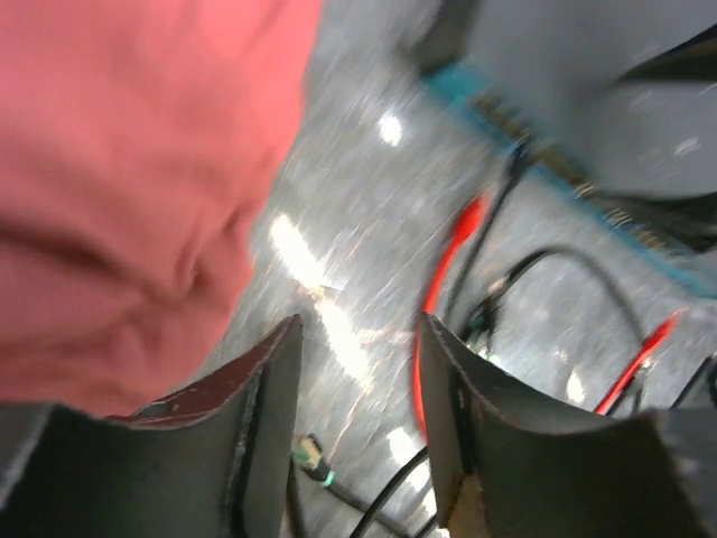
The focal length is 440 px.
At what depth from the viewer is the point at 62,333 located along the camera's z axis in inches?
6.66

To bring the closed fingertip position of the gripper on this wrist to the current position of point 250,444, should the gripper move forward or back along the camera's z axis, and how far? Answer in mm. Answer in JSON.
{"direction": "back", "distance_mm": 67}

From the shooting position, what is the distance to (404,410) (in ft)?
0.996

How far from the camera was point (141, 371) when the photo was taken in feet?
0.642

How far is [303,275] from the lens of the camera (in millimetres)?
260

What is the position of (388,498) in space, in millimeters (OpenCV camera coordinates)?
(16, 153, 293)

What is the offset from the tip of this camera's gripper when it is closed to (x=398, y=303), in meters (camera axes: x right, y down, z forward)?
(0.024, 0.003, 0.147)

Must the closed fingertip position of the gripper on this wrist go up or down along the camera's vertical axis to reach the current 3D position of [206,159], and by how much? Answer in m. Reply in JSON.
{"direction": "up", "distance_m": 0.069}

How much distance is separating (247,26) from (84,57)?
0.231ft

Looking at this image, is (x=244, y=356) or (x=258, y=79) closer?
(x=244, y=356)

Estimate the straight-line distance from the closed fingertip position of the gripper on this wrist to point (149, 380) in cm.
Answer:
11.3

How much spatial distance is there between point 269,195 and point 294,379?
14.1 centimetres

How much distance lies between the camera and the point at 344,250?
0.273m

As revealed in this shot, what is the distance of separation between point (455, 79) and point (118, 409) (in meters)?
0.251

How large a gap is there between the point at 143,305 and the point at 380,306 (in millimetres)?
145

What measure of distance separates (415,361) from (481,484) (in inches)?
9.30

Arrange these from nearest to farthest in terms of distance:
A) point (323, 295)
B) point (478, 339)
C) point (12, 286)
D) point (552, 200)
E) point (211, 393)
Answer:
point (211, 393) → point (12, 286) → point (323, 295) → point (478, 339) → point (552, 200)

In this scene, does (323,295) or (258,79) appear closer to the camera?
(258,79)

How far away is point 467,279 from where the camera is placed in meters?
0.329

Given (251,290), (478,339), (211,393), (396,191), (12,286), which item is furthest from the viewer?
(478,339)

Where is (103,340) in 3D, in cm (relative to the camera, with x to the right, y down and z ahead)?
(-11.1, 2.9, 18.4)

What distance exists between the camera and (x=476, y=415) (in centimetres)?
7.6

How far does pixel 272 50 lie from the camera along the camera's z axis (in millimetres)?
212

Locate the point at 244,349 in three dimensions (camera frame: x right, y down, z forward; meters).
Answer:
(-0.067, 0.044, 0.244)

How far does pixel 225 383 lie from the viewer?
88mm

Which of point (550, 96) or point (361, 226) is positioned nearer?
point (361, 226)

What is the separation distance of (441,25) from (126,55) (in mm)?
178
